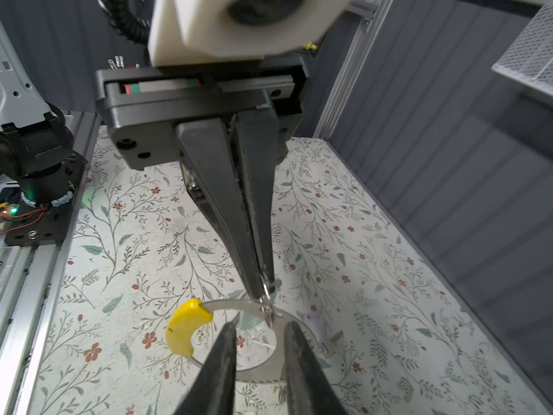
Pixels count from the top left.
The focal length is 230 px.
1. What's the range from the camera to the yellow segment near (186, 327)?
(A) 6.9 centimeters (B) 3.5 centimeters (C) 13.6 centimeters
C
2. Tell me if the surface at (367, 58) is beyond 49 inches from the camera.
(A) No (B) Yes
A
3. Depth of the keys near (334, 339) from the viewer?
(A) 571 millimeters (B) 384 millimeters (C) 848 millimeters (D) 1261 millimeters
B
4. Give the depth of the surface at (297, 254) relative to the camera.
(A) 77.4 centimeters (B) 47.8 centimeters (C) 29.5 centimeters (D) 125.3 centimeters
B
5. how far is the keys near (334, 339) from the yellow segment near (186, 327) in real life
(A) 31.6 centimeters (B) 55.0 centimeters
A
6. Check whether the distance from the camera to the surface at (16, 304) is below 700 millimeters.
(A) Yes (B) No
A
